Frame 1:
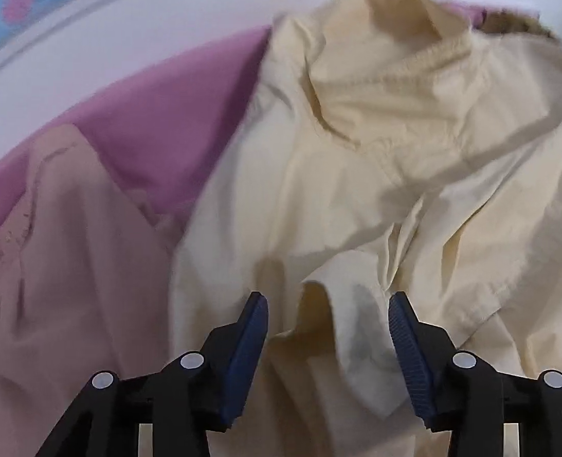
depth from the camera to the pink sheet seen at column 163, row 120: 243 millimetres
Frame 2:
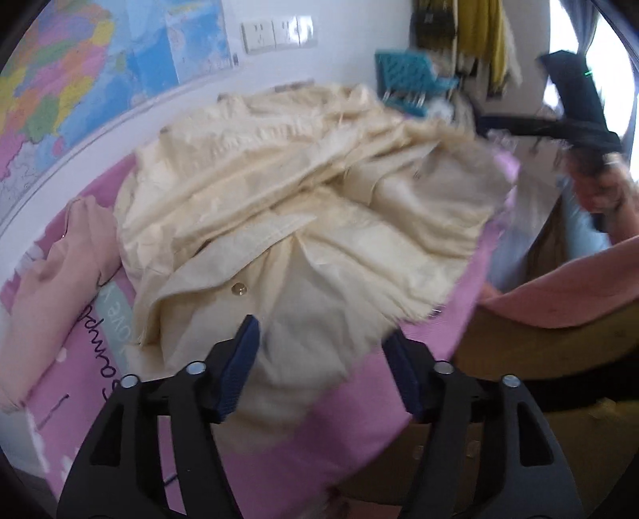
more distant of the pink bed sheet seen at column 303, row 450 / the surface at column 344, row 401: the surface at column 344, row 401
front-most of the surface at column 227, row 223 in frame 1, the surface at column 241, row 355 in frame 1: the surface at column 241, row 355 in frame 1
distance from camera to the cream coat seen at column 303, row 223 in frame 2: 196 millimetres
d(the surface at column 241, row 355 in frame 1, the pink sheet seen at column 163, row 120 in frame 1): 220 millimetres
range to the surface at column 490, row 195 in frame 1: 143 millimetres
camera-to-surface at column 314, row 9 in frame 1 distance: 237 millimetres
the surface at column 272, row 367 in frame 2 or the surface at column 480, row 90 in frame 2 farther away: the surface at column 480, row 90 in frame 2
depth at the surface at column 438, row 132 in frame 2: 259 millimetres
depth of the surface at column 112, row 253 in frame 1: 153 millimetres
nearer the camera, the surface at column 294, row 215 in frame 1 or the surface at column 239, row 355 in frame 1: the surface at column 239, row 355 in frame 1
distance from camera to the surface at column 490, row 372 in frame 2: 182 millimetres
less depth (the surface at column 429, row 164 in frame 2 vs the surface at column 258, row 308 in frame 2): the surface at column 258, row 308 in frame 2
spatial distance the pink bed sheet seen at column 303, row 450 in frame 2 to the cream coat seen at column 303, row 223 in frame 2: 168 millimetres
